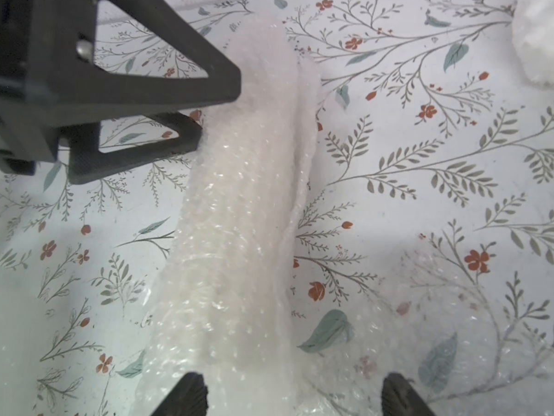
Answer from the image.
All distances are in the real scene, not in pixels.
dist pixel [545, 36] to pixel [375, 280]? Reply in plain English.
The distance from pixel [545, 36] to pixel [375, 280] is 0.166 m.
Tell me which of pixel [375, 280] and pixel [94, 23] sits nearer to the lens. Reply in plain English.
Of pixel [375, 280] and pixel [94, 23], nearest the camera position is pixel [94, 23].
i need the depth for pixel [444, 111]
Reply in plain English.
The camera is separated from pixel [444, 111] by 0.231 m.
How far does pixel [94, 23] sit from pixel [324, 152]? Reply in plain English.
The distance of pixel [324, 152] from pixel [94, 23] is about 0.172 m.
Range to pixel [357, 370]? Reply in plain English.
Pixel [357, 370] has a depth from the camera of 0.170 m.
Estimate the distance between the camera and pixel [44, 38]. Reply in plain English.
The estimated depth of pixel [44, 38] from the camera is 0.096 m.
